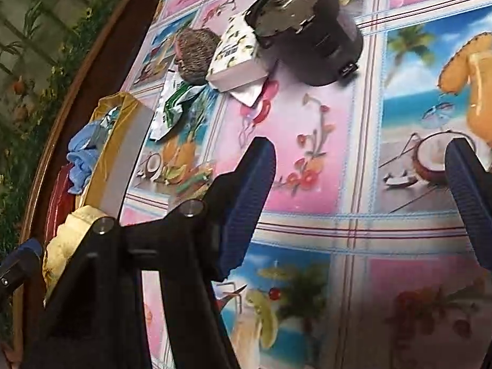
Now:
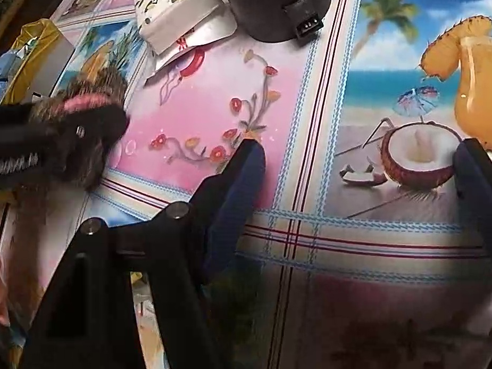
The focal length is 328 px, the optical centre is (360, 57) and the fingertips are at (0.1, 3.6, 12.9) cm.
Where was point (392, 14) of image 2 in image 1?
[413, 45]
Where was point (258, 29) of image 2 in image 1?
[308, 76]
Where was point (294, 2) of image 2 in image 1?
[332, 53]
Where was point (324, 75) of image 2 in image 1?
[365, 106]
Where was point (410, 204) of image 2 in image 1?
[436, 196]
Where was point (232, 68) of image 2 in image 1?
[294, 111]
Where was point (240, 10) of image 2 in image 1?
[291, 66]
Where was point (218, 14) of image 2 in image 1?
[274, 69]
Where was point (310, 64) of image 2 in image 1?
[354, 98]
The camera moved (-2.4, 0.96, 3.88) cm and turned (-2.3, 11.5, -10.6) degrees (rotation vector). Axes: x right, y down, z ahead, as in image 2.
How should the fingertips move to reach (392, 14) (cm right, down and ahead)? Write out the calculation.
Match in image 1: (413, 45)
Lens distortion: small
With the camera's turn undone = (413, 45) rotated by (2.3, -11.5, 10.6) degrees = (350, 36)
Disparity in x = 350 − 392 = -42 px
Pixels from centre = 350 − 360 = -10 px
Depth = (focal length × move right − pixels from centre × move ahead) / disparity = (328 × (-2.4) − (-10) × 3.88) / (-42) = (-787.2 − (-38.8)) / (-42) = -748.4 / (-42) = 17.8 cm
Right of the camera = (x − centre x) × depth / focal length = (392 − 360) × 17.8 / 328 = 1.7 cm
Down from the camera = (y − centre y) × depth / focal length = (14 − 57) × 17.8 / 328 = -2.3 cm
From the fingertips = (right, down, depth) − fingertips = (1.7, -2.3, 17.8) − (0.1, 3.6, 12.9) = (1.6, -5.9, 4.9) cm
Between the fingers? no
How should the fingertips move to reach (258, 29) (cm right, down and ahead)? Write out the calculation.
Match in image 1: (308, 76)
Lens distortion: too large to triangulate
Estimated depth ≈ 17.3 cm
Right of the camera ≈ -5.5 cm
Down from the camera ≈ -1.6 cm
From the fingertips = (right, down, depth) − fingertips = (-5.5, -1.6, 17.3) − (0.1, 3.6, 12.9) = (-5.6, -5.2, 4.4) cm
Between the fingers? no
